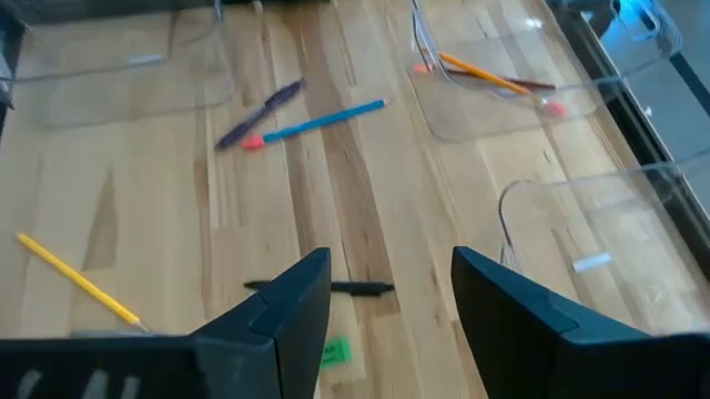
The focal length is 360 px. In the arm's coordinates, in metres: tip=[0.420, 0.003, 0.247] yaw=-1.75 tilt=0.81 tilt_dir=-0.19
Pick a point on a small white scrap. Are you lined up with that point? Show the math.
Small white scrap: pixel (600, 259)
Where the gripper would land if it went straight down: (370, 335)
Offset right in the image ≈ 0.242 m
Offset up in the image ≈ 0.076 m
Image right, in the arm's axes = (cos(yaw), sin(yaw)) = (cos(-1.75), sin(-1.75)) = (-0.178, -0.984)
Image up, in the arm's axes = (-sin(yaw), cos(yaw)) = (0.984, -0.178)
Move = offset right · image right + offset up · image up = 0.242 · (-0.178, -0.984) + 0.076 · (0.984, -0.178) = (0.032, -0.252) m
Goal = tip + move = (0.420, 0.003) + (0.032, -0.252) = (0.452, -0.249) m
Distance to move = √(0.032² + (-0.252)²) = 0.254 m
Lined up (within 0.02 m)? 0.254 ≥ 0.02, so no
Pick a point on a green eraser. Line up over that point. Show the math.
Green eraser: pixel (336, 348)
Where the gripper would land if it went straight down: (370, 335)
Offset right in the image ≈ -0.031 m
Offset up in the image ≈ -0.012 m
Image right, in the arm's axes = (cos(yaw), sin(yaw)) = (cos(-1.75), sin(-1.75)) = (-0.178, -0.984)
Image up, in the arm's axes = (-sin(yaw), cos(yaw)) = (0.984, -0.178)
Move = offset right · image right + offset up · image up = -0.031 · (-0.178, -0.984) + (-0.012) · (0.984, -0.178) = (-0.006, 0.033) m
Goal = tip + move = (0.420, 0.003) + (-0.006, 0.033) = (0.414, 0.036) m
Distance to move = √((-0.006)² + 0.033²) = 0.034 m
Lined up before moving (within 0.02 m)? 0.034 ≥ 0.02, so no
